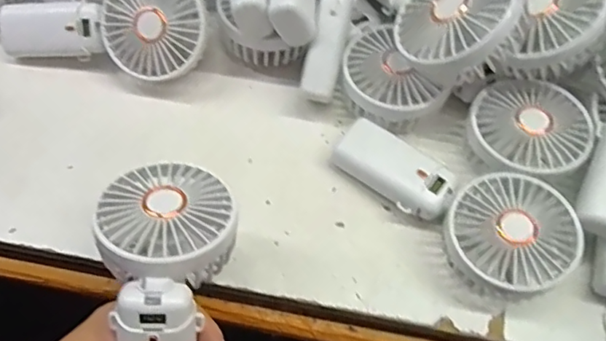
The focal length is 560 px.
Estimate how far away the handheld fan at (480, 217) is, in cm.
41.1
